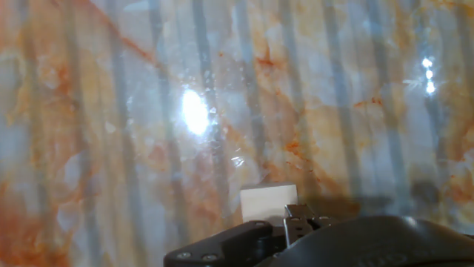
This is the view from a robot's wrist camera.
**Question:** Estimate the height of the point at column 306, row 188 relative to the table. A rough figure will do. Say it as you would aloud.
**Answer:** zero inches

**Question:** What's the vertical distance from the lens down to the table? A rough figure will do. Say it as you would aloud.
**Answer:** fourteen inches

